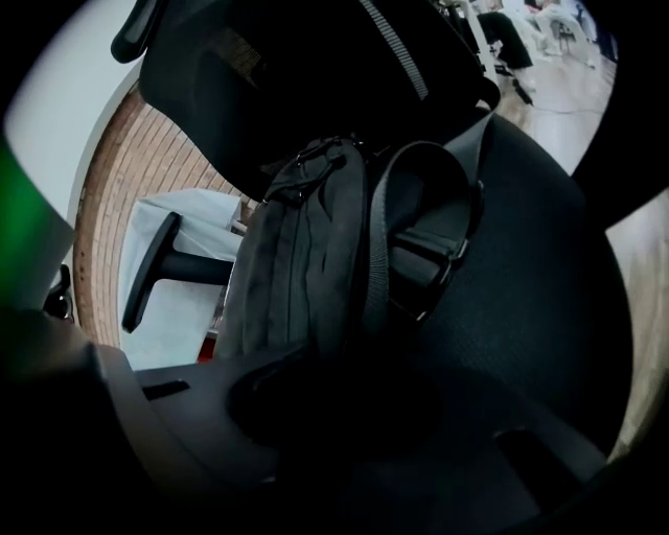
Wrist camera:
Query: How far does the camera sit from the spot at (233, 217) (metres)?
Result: 0.662 metres.
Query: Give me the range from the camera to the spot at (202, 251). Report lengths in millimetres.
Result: That's 280 millimetres.
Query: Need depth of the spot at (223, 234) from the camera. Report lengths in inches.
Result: Approximately 11.7 inches.
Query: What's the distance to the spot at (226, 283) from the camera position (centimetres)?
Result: The depth is 31.1 centimetres.
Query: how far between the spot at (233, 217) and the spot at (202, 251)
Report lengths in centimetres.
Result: Just about 47.5 centimetres.
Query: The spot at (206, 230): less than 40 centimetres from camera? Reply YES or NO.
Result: YES.
